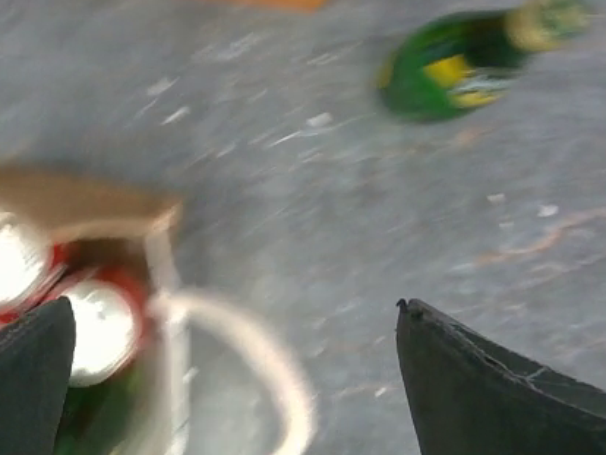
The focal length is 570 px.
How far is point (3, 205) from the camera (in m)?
0.292
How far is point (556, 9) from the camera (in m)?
0.264
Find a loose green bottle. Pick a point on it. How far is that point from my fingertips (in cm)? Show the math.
Where the fingertips would meet: at (234, 319), depth ≈ 14.9 cm
Loose green bottle: at (461, 56), depth ≈ 32.4 cm
Ahead = object depth − fingertip depth = 32.4 − 14.9 = 17.5 cm
Right of the fingertips ≈ 12.8 cm
Down from the fingertips ≈ -13.0 cm
Straight-line distance = √(ahead² + right² + down²) = √(17.5² + 12.8² + (-13.0)²) = 25.3 cm
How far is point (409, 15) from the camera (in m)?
0.445
